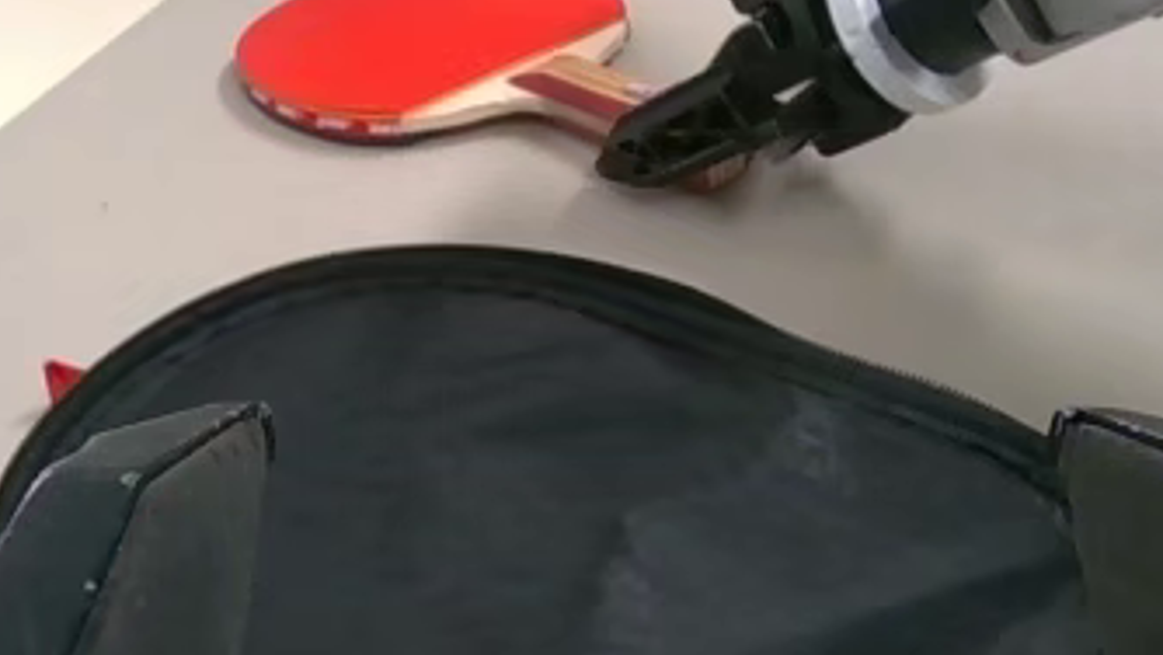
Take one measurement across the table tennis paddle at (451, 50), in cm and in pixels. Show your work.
True size ~ 16.1 cm
Endpoints: (238, 50), (618, 50)
Size in pixels = 618 - 238 = 380 px
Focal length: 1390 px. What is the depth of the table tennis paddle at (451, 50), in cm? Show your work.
Depth = focal length * true size / size in pixels = 1390 * 16.1 / 380 = 58.9 cm
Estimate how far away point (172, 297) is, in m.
0.434
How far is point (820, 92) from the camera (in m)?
0.399
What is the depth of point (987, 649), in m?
0.275
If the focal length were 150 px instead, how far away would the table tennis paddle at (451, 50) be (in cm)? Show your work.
Depth = focal length * true size / size in pixels = 150 * 16.1 / 380 = 6.4 cm
